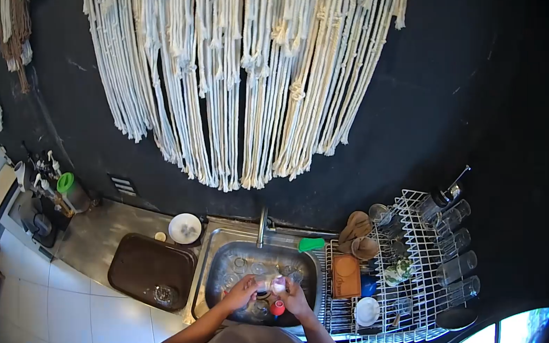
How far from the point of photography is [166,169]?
0.743m

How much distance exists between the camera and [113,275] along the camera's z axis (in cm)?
62.4

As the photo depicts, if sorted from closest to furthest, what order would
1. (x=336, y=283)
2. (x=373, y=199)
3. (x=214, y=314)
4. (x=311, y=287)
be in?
(x=214, y=314), (x=373, y=199), (x=336, y=283), (x=311, y=287)

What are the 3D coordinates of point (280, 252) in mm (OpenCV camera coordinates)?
(35, 396, 993)

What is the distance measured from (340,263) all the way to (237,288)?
48.0 centimetres

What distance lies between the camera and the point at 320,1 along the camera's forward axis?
0.259m

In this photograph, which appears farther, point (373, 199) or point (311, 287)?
point (311, 287)

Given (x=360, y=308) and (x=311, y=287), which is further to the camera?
(x=311, y=287)

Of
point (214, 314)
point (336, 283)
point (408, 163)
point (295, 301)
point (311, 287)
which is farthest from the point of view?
point (311, 287)

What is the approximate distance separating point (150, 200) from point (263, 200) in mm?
520

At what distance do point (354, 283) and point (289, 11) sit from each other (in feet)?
2.991

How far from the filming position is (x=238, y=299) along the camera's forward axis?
0.511 m

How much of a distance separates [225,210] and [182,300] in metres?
0.432

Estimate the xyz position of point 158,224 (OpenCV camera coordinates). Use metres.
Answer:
(-0.540, 0.255, 0.880)

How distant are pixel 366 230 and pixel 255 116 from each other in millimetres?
622

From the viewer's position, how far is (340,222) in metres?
0.850

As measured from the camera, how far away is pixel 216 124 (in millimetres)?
468

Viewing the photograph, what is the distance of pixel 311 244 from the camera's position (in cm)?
90.5

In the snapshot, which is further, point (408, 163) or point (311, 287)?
point (311, 287)

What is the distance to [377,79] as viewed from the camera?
1.391 ft

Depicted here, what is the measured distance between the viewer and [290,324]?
0.737 m

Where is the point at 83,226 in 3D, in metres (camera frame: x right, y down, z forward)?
(-1.016, 0.311, 0.780)

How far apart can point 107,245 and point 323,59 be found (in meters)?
1.139
